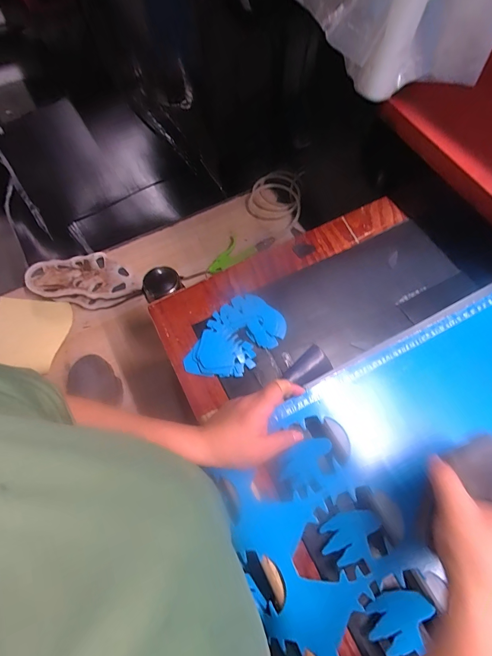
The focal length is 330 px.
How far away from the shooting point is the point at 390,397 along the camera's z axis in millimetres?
406

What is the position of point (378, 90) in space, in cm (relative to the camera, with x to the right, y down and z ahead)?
(13.5, -24.2, 35.3)

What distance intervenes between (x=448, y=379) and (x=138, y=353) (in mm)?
622

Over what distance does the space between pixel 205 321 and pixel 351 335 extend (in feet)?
0.69

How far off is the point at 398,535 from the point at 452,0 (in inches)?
20.46

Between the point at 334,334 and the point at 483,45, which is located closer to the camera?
the point at 483,45

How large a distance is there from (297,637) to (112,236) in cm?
114.6

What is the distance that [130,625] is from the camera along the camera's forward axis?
16.3 cm

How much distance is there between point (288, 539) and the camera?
354 mm

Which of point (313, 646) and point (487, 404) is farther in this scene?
point (487, 404)

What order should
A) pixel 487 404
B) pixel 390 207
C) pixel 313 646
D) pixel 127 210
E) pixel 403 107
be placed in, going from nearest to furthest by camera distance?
1. pixel 313 646
2. pixel 487 404
3. pixel 403 107
4. pixel 390 207
5. pixel 127 210

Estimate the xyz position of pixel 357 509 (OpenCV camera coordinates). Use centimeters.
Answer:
(12.6, 20.6, 37.1)

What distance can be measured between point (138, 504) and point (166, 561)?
0.125ft

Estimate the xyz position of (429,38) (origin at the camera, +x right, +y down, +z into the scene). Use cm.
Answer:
(18.5, -29.3, 35.2)

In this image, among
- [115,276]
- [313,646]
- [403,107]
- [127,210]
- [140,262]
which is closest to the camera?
[313,646]

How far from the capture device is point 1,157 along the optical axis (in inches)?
52.04

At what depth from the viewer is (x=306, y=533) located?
377 millimetres

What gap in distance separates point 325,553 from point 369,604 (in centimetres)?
6.7

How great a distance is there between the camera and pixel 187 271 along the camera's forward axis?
90.0cm

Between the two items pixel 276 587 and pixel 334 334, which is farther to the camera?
pixel 334 334

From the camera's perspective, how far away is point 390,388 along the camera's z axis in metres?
0.41

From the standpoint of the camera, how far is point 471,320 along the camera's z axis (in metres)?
0.45

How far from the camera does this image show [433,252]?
0.54 meters
